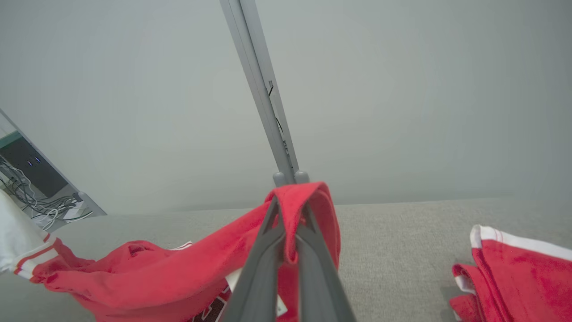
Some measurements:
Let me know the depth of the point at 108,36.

~53 centimetres

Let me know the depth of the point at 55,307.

~31 centimetres

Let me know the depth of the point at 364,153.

~58 centimetres

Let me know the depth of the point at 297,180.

~68 centimetres

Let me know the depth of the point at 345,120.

~54 centimetres

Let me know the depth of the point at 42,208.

~160 centimetres

